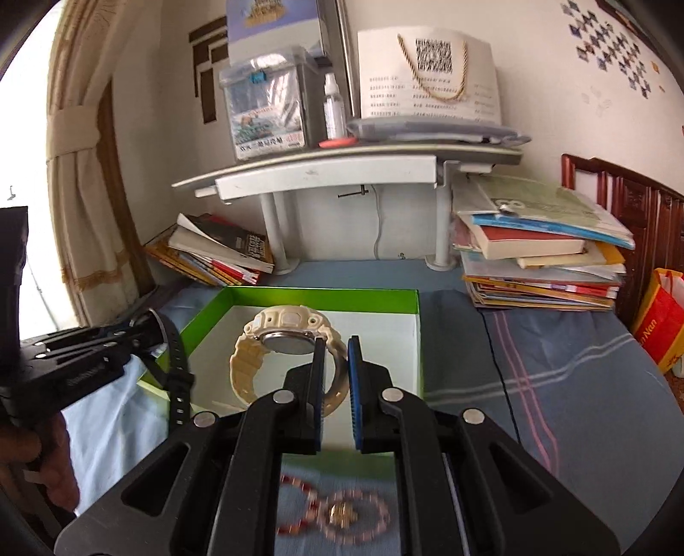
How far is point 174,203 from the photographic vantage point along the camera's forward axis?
0.59m

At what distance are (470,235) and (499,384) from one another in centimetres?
22.1

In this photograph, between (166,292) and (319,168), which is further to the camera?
(166,292)

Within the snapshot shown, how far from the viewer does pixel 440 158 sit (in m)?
0.23

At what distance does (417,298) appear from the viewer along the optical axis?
0.30m

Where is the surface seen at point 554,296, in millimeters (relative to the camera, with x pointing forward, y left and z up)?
(314, -345, -30)

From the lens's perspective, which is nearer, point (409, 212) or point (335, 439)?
point (335, 439)

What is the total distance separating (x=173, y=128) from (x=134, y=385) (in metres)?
0.61

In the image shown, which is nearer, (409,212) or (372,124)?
(372,124)

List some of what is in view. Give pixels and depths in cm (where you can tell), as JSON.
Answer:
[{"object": "cream watch", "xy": [283, 337], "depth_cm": 12.6}, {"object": "grey shelf", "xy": [343, 171], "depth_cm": 24.9}, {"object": "thin black cable", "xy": [504, 386]}]

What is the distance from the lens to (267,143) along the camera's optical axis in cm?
37.3

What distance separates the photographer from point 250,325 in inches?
5.30

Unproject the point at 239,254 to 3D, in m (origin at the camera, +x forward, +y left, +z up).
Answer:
(0.496, 0.197, 0.047)

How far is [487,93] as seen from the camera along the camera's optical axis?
0.30 meters

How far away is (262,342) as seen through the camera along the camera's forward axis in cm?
13.3

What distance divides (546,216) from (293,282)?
463 mm

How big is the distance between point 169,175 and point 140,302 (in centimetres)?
33.9

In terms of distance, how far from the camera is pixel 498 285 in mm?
364
